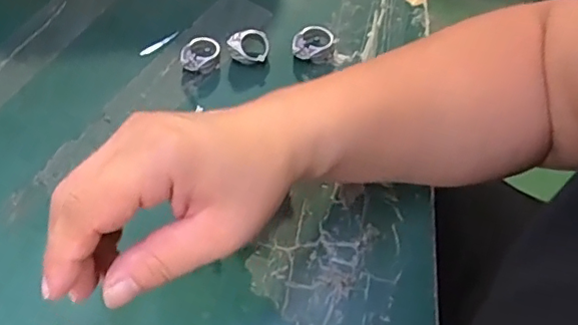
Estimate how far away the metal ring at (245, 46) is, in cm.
39.3
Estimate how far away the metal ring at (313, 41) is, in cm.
39.9
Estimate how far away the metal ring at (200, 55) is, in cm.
39.7
